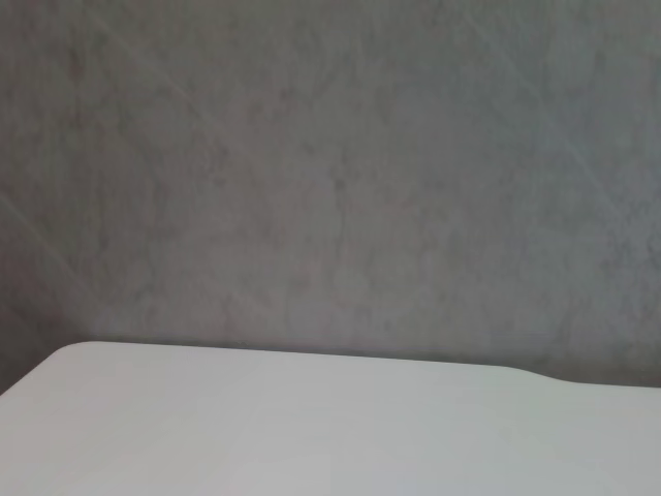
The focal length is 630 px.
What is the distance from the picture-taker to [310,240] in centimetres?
51.8

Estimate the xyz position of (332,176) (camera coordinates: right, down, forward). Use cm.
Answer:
(0.7, -6.0, 50.6)

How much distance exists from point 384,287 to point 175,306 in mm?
180

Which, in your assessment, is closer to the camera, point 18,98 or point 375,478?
point 375,478

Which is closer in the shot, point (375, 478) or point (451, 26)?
point (375, 478)

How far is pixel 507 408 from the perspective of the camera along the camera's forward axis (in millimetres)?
457

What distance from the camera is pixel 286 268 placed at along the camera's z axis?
525mm

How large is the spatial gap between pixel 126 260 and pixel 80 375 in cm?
10.4

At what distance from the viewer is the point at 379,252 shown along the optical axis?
51.7cm

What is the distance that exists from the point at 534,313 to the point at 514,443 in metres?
0.141

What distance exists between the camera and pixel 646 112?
0.473m

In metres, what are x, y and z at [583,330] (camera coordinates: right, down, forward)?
(0.212, 0.065, 0.520)

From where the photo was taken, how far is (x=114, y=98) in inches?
20.01

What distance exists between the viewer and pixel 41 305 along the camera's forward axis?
55.7 centimetres

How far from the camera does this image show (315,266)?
0.523 meters

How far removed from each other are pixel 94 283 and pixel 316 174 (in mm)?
216

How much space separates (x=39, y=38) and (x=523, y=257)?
42.3cm

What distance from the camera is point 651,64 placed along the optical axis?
46.5 centimetres

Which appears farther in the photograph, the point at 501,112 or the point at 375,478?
the point at 501,112

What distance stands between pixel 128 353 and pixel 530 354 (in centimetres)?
33.5

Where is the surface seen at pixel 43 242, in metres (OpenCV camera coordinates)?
(-0.239, -0.007, 0.543)
